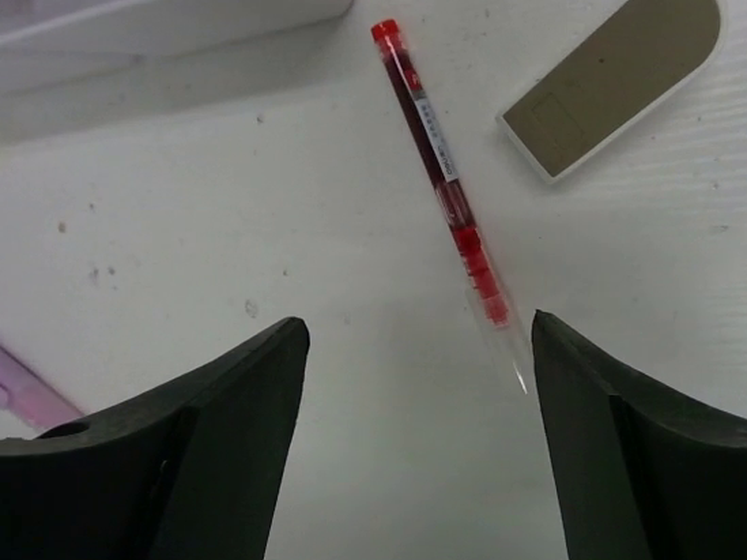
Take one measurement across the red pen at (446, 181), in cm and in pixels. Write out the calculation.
Physical size ≈ 14.6 cm
Opposite edges: (385, 20), (526, 389)
Size in pixels = √((526 - 385)² + (389 - 20)²) = 395 px
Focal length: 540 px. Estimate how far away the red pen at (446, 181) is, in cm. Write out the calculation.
Distance from the camera = focal length × physical size / size in pixels = 540 × 14.6 / 395 = 20.0 cm
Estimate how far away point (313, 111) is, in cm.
20.5
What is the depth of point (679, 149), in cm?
17.3
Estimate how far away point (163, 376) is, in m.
0.267
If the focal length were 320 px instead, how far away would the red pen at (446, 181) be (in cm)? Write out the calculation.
Distance from the camera = focal length × physical size / size in pixels = 320 × 14.6 / 395 = 11.8 cm
